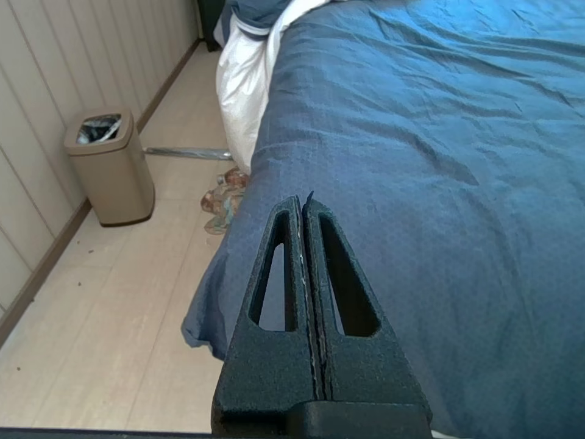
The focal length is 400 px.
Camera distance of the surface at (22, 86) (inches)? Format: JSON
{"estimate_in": 36.9}
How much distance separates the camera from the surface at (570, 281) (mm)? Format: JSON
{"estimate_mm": 356}
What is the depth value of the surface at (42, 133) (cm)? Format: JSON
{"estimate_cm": 101.5}
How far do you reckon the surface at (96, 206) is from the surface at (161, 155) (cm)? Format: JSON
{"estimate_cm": 37.7}
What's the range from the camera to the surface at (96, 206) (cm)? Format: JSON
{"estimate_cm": 110.9}
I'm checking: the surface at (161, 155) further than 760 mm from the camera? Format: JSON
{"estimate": true}
